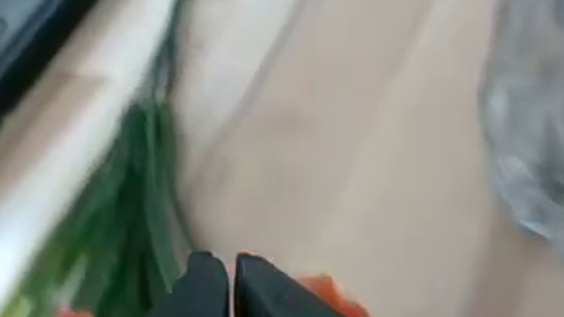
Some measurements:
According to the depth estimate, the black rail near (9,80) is 285 millimeters from the camera.
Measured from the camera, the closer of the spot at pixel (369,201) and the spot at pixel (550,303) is the spot at pixel (550,303).
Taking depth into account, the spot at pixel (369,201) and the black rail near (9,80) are 198 millimeters apart.
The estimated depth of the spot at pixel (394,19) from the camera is 237 millimeters.
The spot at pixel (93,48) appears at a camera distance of 298 millimeters.
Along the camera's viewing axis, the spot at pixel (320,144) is 211 millimeters out.
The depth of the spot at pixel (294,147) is 213 millimeters.
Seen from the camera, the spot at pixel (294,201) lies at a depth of 198 millimeters.
